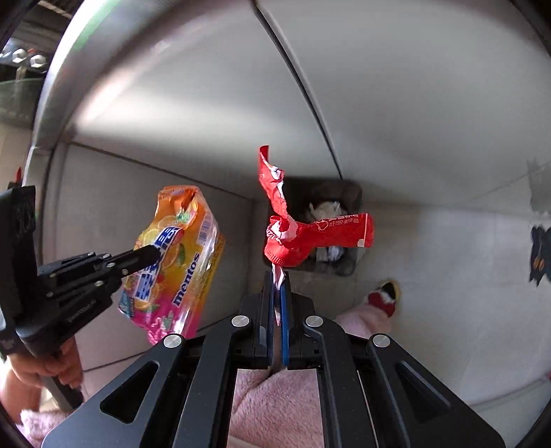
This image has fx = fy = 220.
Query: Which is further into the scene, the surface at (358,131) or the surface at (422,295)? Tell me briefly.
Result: The surface at (422,295) is farther.
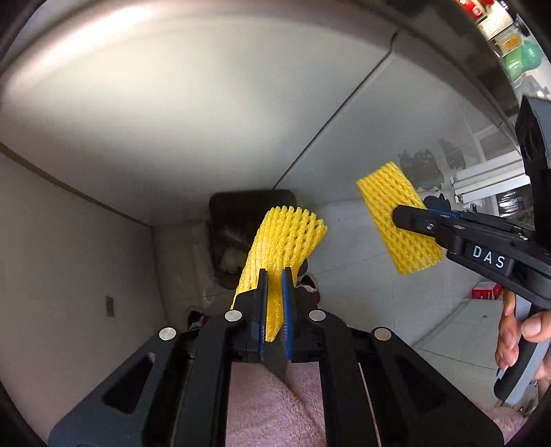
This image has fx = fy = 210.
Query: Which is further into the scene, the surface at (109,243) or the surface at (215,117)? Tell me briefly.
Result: The surface at (109,243) is farther.
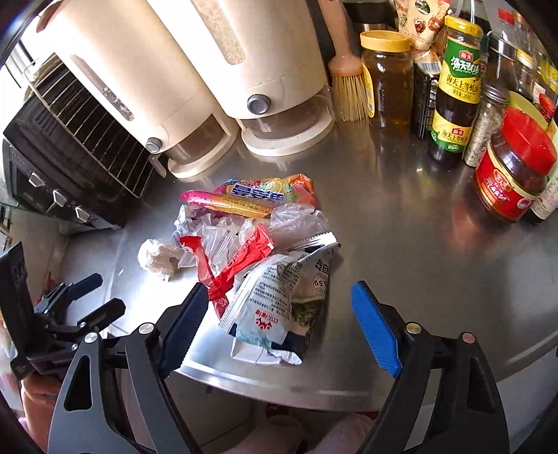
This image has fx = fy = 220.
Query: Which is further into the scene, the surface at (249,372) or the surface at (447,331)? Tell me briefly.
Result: The surface at (249,372) is farther.
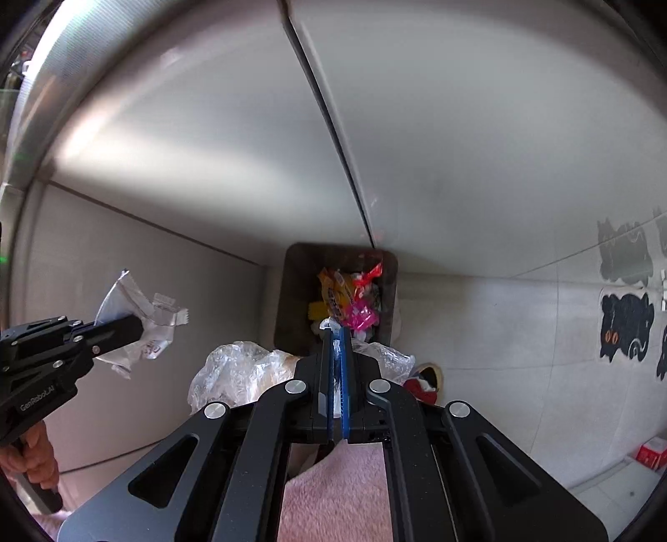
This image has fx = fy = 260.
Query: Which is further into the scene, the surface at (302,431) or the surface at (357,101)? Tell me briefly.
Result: The surface at (357,101) is farther.
